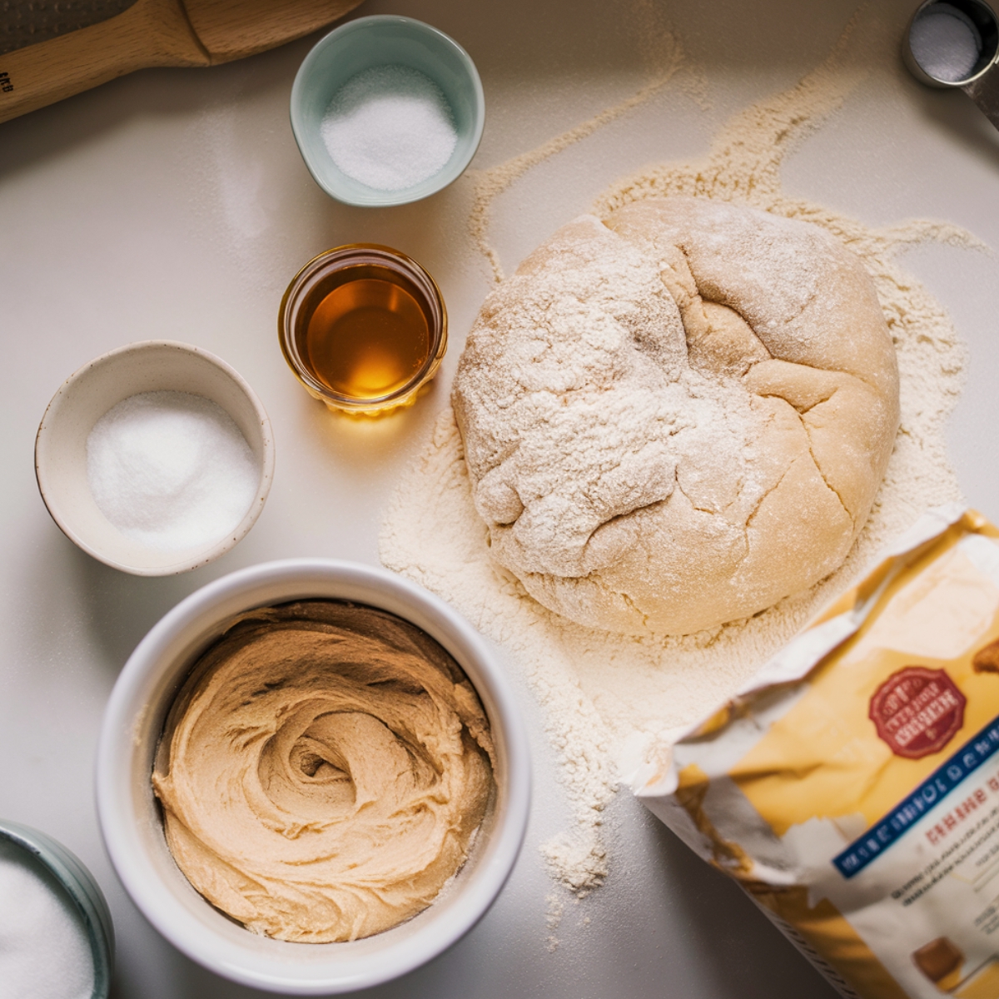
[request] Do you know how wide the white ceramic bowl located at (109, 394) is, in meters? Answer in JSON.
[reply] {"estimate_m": 0.094}
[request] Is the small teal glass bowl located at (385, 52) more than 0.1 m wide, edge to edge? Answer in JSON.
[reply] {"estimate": false}
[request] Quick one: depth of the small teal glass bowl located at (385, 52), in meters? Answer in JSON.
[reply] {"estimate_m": 0.535}
